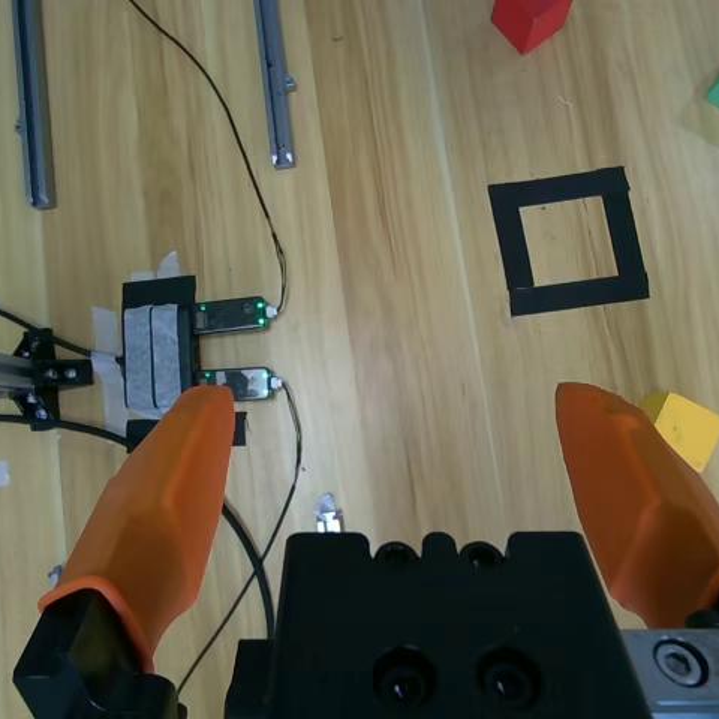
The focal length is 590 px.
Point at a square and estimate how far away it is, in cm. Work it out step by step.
Pixel: (607, 183)
Endpoints: (500, 251), (635, 232)
Apparent span = √((635 − 500)² + (251 − 232)²) = 136 px
Physical span ≈ 10.1 cm
Distance from the camera = focal length × physical span ÷ apparent span = 590 × 10.1 ÷ 136 = 43.8 cm
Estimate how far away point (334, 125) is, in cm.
45.2
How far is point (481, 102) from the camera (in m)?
0.449
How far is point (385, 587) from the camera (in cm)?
7.5
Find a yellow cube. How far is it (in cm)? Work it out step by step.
Pixel: (688, 426)
Endpoints: (657, 392), (714, 449)
Apparent span = √((714 − 657)² + (449 − 392)²) = 81 px
Physical span ≈ 5.0 cm
Distance from the camera = focal length × physical span ÷ apparent span = 590 × 5.0 ÷ 81 = 36.4 cm
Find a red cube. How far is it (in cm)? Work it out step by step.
Pixel: (528, 23)
Endpoints: (498, 26), (560, 26)
Apparent span = 560 − 498 = 62 px
Physical span ≈ 4.7 cm
Distance from the camera = focal length × physical span ÷ apparent span = 590 × 4.7 ÷ 62 = 44.7 cm
